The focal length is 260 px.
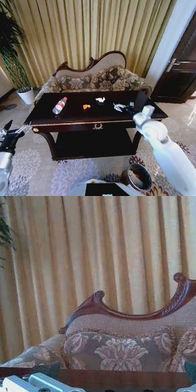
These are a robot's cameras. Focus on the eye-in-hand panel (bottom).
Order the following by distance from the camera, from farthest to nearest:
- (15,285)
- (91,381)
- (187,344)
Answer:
1. (15,285)
2. (187,344)
3. (91,381)

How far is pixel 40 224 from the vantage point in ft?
8.427

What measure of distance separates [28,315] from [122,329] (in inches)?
51.23

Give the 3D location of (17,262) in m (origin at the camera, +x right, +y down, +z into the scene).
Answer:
(-0.814, -0.321, 2.707)

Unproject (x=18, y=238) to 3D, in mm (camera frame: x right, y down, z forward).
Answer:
(-785, -548, 2664)

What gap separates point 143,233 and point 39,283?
1.123 metres

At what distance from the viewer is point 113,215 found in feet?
7.582

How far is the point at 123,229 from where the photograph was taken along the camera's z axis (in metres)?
2.301

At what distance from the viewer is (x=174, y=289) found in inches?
85.61

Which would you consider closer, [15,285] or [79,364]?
[79,364]

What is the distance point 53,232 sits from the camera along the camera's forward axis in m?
2.534

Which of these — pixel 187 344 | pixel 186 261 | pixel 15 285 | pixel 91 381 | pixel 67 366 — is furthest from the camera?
pixel 15 285

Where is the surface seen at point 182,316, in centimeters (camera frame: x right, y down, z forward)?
(54.3, 14.4, 165.3)

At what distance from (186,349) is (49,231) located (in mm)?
1727

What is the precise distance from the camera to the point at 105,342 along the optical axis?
5.314ft

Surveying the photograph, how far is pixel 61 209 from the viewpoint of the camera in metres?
2.477

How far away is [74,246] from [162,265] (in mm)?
831

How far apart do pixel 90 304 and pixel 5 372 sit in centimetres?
121.9

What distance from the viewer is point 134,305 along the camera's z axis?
92.58 inches

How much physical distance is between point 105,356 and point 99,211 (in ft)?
4.432

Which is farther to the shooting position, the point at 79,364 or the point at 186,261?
the point at 186,261

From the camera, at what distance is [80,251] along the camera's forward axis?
2472 millimetres
